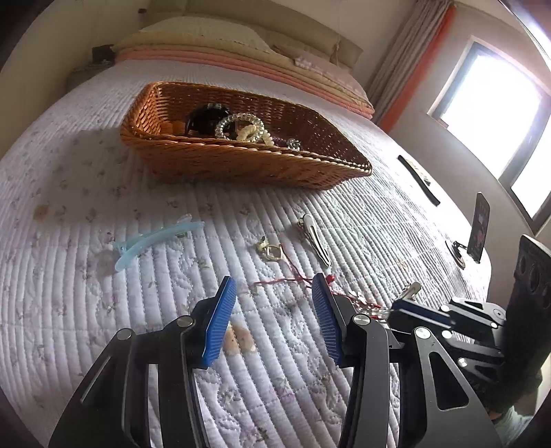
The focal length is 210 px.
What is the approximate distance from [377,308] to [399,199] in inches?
12.62

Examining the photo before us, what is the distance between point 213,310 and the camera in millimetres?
86

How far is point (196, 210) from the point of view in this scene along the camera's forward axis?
0.180 m

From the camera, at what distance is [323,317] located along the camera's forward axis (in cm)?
9.1

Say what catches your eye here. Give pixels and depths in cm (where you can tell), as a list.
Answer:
- stand [457,254]: 38.5 cm
- red string [301,278]
- black strip [418,178]: 66.1 cm
- wicker basket [241,161]: 17.7 cm
- window [492,104]
- blue hair clip [151,242]: 13.5 cm

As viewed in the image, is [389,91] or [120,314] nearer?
[120,314]

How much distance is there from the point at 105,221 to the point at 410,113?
7.760 feet

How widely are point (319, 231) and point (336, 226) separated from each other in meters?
0.033

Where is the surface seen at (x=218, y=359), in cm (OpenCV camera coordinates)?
(-3.5, 8.0, 10.8)

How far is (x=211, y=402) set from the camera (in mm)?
88

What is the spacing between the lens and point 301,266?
0.184 m

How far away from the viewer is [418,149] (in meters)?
1.564

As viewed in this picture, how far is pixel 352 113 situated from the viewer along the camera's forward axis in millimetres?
1224

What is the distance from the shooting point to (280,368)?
0.118m

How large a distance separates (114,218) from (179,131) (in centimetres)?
15.0

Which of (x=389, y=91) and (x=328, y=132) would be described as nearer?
(x=328, y=132)

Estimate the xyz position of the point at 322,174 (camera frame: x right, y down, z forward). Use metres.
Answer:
(0.054, -0.061, 0.233)

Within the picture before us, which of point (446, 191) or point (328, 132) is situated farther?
point (446, 191)
